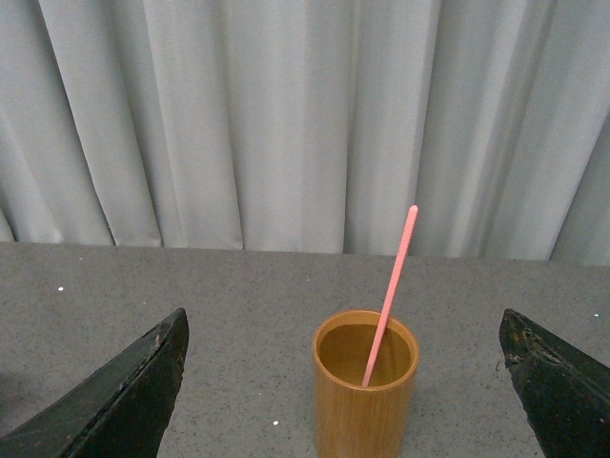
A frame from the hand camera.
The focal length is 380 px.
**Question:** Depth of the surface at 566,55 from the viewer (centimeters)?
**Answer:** 51

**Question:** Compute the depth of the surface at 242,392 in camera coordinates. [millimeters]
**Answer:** 406

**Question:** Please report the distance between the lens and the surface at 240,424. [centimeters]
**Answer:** 38

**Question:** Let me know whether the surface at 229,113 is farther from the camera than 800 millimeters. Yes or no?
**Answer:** No.

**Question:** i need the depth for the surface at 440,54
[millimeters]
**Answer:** 509

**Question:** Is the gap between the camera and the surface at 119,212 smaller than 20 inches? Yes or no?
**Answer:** No.

